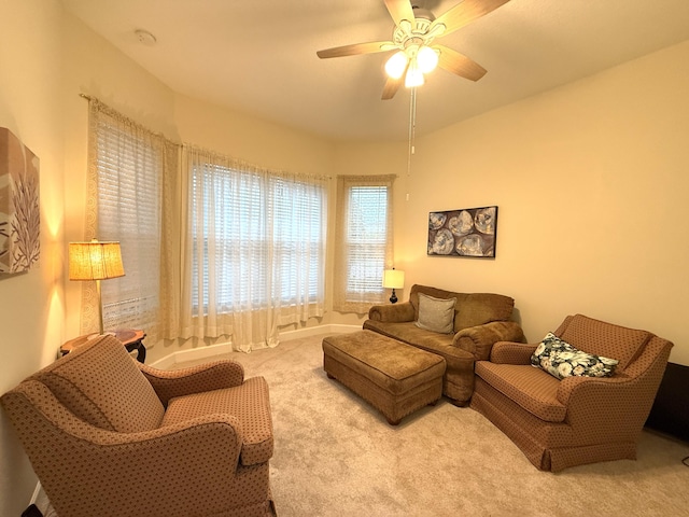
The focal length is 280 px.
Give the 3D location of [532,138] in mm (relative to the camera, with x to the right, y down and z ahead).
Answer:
(1862, -1189, 2775)

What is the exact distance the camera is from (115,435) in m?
1.09

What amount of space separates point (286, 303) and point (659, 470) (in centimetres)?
350

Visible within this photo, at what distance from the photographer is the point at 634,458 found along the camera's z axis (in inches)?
71.2

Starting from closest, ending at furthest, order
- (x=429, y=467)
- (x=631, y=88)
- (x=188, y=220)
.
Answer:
(x=429, y=467)
(x=631, y=88)
(x=188, y=220)

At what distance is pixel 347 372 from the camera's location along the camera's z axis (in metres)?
2.52

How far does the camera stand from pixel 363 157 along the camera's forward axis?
4.11 metres

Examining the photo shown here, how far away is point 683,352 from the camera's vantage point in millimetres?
2004

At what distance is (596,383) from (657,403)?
29.7 inches

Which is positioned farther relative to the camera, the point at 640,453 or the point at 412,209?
the point at 412,209

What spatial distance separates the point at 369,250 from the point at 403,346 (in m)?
1.80

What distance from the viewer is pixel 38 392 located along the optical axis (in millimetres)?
1012

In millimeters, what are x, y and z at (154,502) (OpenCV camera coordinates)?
(-767, 984, 1130)

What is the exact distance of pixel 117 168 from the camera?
2.27 metres

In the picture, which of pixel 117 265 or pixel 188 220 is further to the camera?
pixel 188 220

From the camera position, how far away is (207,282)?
124 inches

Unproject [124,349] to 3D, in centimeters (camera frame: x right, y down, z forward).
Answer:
(-115, 48, 147)

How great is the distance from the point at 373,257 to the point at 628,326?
8.84 ft

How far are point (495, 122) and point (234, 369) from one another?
3.45 metres

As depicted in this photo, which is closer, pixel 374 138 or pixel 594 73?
pixel 594 73

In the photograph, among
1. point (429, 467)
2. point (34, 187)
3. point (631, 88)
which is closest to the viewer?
point (34, 187)

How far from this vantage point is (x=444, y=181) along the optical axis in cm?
359

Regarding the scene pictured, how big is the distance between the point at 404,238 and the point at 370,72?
2.24 m
